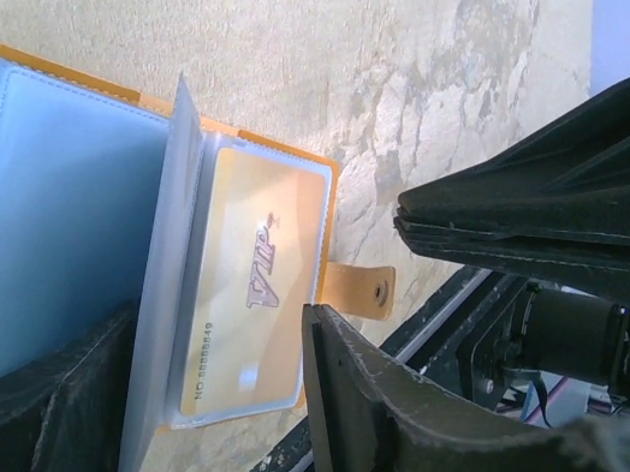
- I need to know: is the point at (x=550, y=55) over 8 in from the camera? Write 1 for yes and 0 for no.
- 1
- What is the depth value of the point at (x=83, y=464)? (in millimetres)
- It's 89 mm away.
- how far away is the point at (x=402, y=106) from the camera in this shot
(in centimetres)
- Its depth is about 26.6 cm.
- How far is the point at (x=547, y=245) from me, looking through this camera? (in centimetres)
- 13.4 cm from the camera.
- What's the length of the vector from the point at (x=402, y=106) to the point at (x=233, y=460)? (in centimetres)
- It comes to 18.2 cm.
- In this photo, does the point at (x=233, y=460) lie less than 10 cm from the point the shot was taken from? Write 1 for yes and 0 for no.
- 0
